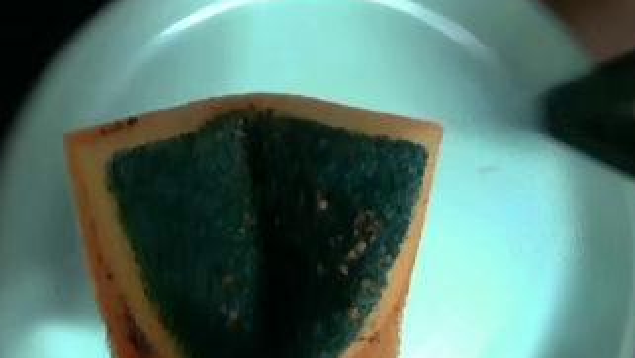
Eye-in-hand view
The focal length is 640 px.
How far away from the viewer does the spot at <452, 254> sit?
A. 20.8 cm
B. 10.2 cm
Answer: A
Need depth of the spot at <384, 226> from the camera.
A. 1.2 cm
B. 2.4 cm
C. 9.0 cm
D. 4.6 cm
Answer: C
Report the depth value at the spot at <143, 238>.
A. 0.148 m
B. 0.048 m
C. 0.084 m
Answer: C
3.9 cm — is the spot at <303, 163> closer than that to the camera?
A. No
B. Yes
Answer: A
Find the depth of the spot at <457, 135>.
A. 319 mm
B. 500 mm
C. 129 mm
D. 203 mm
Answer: D
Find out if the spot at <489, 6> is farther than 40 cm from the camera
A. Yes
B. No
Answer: B
